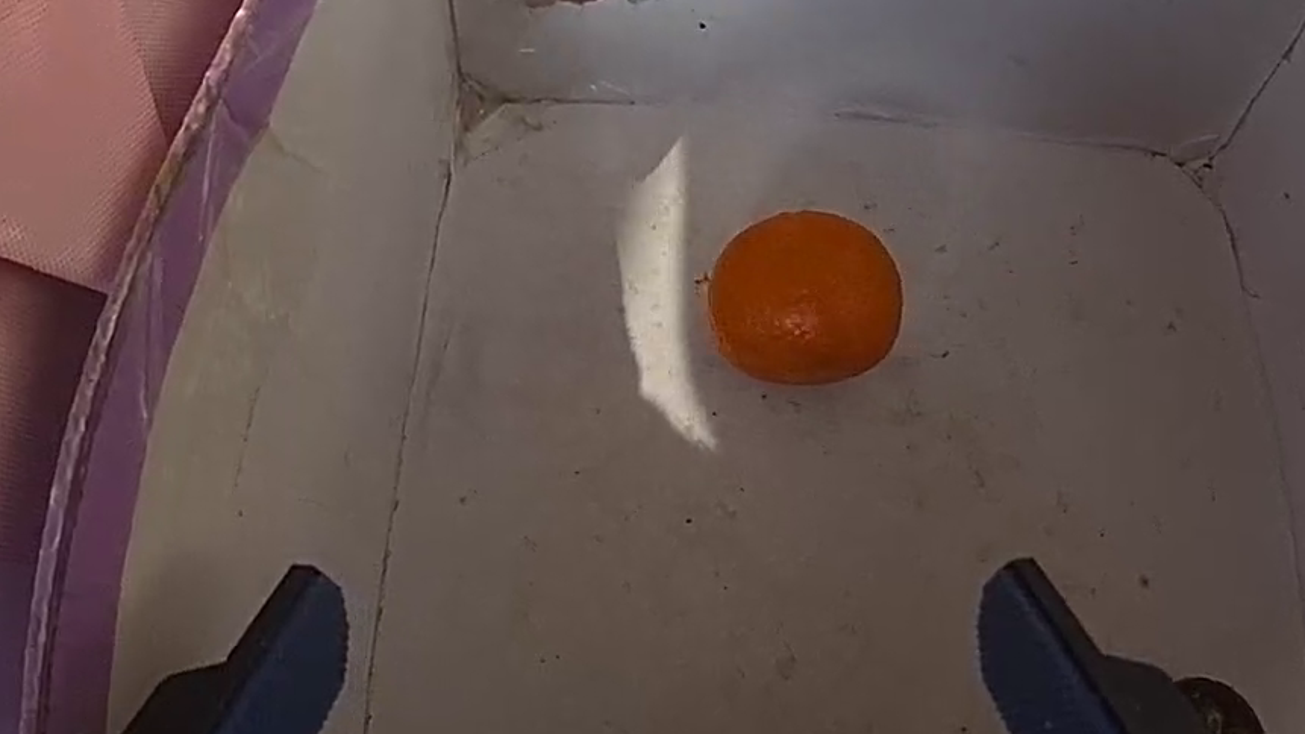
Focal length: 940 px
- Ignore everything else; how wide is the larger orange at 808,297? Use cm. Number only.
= 4.5
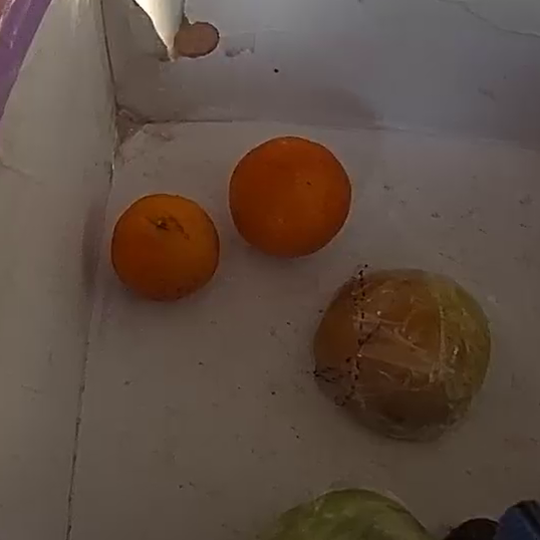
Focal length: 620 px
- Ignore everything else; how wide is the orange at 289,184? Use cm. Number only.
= 4.4
